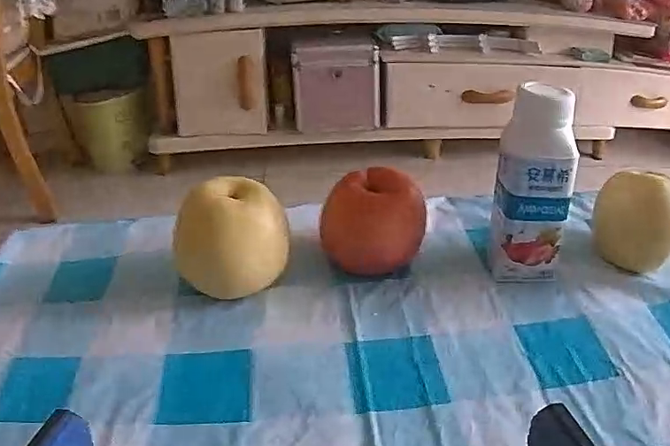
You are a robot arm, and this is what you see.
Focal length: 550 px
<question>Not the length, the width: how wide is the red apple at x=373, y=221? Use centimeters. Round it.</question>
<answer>7 centimeters</answer>
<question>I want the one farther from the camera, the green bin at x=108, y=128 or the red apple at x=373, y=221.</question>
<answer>the green bin</answer>
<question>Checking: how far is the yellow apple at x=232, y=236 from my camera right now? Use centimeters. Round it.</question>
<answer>33 centimeters</answer>
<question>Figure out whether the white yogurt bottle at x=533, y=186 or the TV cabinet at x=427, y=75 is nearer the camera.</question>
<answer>the white yogurt bottle</answer>
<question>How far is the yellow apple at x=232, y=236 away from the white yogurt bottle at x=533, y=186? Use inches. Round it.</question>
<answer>8 inches</answer>
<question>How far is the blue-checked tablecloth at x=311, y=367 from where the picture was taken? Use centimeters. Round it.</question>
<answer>32 centimeters</answer>
